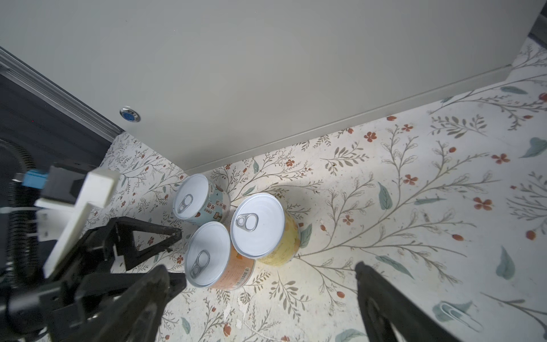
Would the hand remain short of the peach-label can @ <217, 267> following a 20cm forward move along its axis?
No
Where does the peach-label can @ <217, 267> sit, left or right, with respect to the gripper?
Left
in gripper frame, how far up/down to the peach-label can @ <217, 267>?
Down 11.9cm
